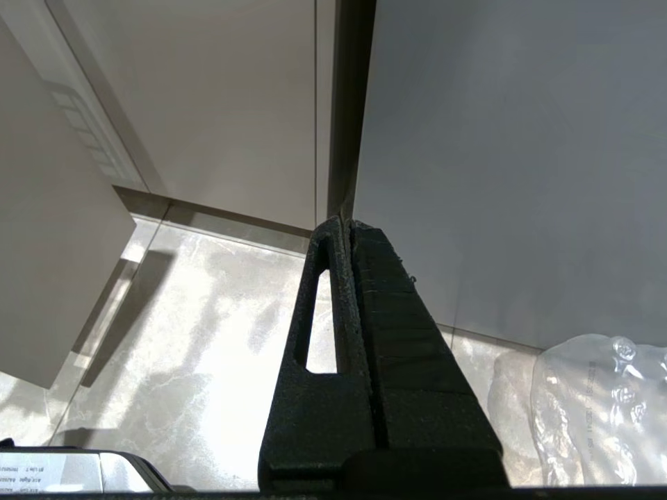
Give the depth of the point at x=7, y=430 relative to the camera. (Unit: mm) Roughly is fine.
Maybe 713mm.
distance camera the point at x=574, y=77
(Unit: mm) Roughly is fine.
Close to 333mm.
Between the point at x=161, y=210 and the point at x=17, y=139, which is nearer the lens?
The point at x=17, y=139, by the look of it.
